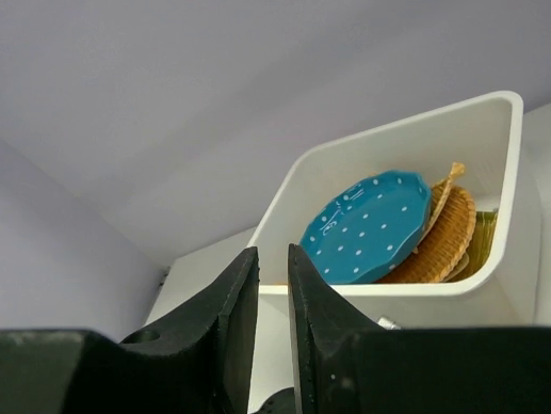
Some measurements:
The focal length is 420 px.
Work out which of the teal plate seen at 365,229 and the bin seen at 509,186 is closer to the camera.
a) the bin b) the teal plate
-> a
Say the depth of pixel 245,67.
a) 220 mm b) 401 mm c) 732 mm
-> c
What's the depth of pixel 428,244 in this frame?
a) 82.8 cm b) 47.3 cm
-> b
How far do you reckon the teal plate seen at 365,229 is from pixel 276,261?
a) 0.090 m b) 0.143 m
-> b
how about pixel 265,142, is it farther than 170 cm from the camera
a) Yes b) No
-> b
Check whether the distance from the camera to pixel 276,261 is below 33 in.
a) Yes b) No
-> a
